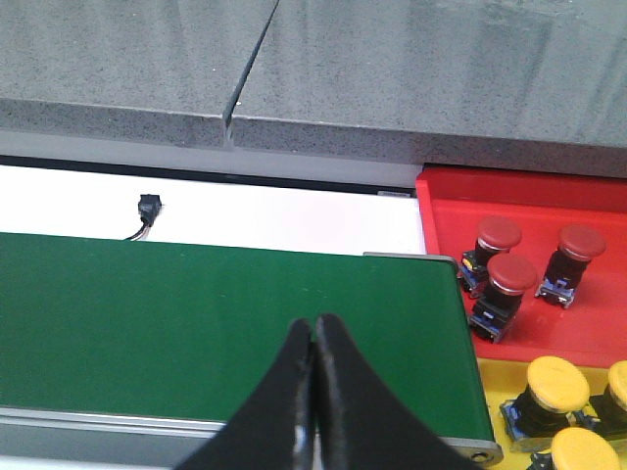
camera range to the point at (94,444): 31.6 cm
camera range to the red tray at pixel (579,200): 55.7 cm
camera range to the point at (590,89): 60.0 cm
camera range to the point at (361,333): 34.5 cm
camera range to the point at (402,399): 31.1 cm
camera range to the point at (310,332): 10.6 cm
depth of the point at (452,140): 51.1 cm
